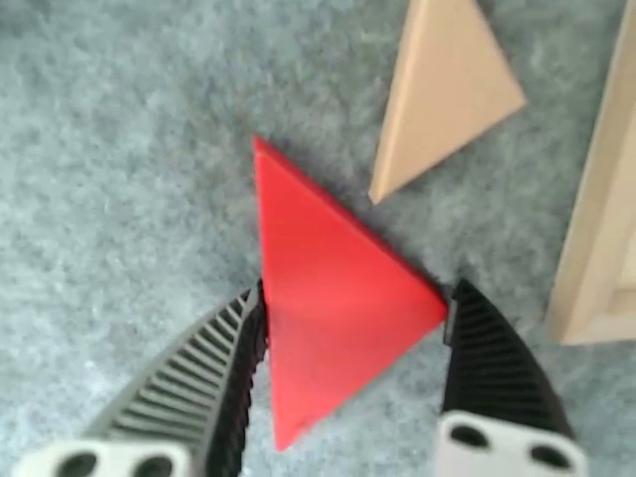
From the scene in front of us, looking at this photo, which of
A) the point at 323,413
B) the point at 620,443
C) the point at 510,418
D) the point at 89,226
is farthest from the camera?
the point at 620,443

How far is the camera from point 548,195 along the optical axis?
0.353 feet

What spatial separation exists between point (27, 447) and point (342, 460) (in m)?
0.11

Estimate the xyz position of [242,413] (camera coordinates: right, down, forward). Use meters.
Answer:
(-0.015, 0.036, 0.092)

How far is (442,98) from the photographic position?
8.5 centimetres

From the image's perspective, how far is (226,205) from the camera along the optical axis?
0.10m

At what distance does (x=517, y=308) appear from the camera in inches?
5.07

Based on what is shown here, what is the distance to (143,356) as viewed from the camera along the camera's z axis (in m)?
0.13

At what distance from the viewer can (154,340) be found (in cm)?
12.7

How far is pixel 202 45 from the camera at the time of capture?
8.1 centimetres

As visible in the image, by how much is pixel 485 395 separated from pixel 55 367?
11.5 centimetres

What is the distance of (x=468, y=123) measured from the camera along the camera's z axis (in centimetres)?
8.8

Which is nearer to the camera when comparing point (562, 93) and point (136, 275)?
point (562, 93)

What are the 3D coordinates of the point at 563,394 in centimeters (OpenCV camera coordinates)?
(8.2, 5.2, 15.3)

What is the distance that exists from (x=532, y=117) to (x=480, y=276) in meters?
0.04

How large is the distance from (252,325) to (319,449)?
3.05 inches

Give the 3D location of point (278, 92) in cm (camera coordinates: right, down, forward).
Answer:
(-0.8, -2.9, 8.8)

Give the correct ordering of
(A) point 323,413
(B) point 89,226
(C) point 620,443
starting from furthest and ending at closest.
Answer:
(C) point 620,443
(A) point 323,413
(B) point 89,226

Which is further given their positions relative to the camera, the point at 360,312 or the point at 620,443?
the point at 620,443

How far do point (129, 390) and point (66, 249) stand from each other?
0.04 meters

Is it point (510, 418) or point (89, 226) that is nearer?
point (510, 418)

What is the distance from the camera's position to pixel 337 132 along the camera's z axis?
3.70 inches

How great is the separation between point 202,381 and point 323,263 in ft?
0.12
